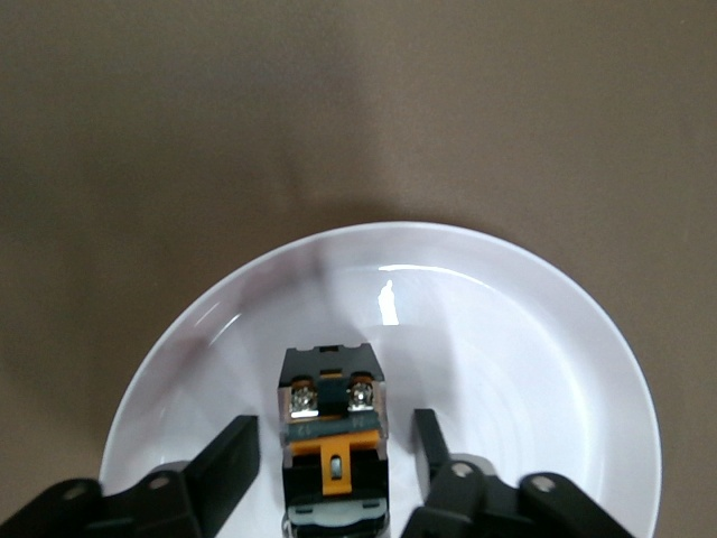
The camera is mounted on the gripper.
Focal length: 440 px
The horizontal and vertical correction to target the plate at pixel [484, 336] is 5.3 cm right and 3.9 cm up.
